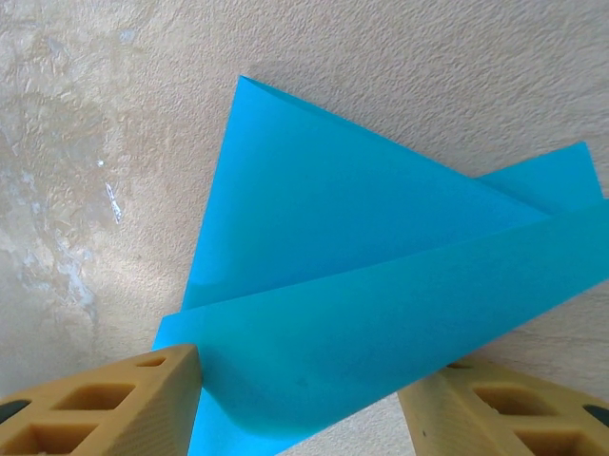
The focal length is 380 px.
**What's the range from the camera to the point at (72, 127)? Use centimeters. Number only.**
10.9

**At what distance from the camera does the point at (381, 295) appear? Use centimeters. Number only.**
7.5

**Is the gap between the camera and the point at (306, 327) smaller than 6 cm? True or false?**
False

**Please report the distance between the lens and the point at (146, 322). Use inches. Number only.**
4.9

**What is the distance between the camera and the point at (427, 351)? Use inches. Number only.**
2.8

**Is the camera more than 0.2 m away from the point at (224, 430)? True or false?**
False

